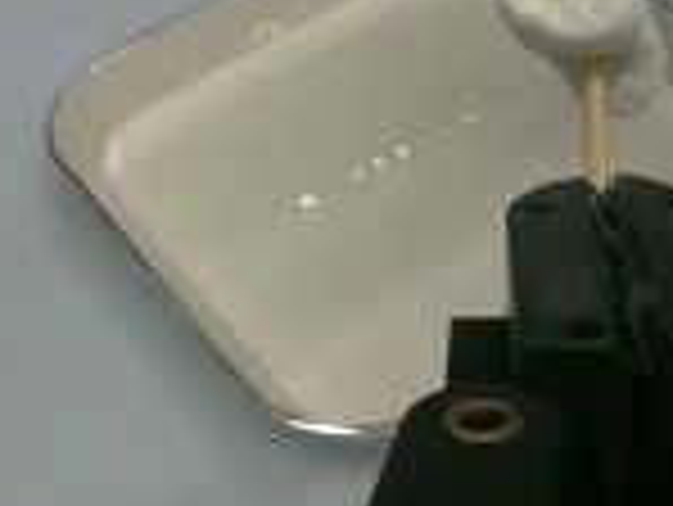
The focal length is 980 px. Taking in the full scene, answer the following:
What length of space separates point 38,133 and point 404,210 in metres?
0.11

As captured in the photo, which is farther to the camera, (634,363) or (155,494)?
(155,494)

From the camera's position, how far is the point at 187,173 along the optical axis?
270mm

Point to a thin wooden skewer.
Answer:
(589, 128)

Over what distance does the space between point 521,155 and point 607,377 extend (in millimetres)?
182

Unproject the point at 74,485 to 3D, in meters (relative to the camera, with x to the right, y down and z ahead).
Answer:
(-0.053, 0.049, 0.218)

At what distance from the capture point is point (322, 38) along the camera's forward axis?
298 mm

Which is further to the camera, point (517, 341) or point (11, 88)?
point (11, 88)

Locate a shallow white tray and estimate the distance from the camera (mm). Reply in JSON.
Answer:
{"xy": [232, 169], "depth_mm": 269}

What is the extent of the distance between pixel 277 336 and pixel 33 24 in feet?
0.52

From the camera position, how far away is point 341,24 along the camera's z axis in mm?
301

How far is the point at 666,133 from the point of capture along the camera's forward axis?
0.25 m

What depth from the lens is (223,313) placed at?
0.24m

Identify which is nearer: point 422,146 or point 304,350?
point 304,350

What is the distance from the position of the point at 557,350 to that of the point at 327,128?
0.661 ft

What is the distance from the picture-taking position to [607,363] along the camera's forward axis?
0.248 feet

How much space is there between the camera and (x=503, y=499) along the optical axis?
0.212ft

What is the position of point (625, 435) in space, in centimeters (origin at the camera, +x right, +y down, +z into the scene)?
(2.3, 1.5, 7.7)

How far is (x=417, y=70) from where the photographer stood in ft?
0.92
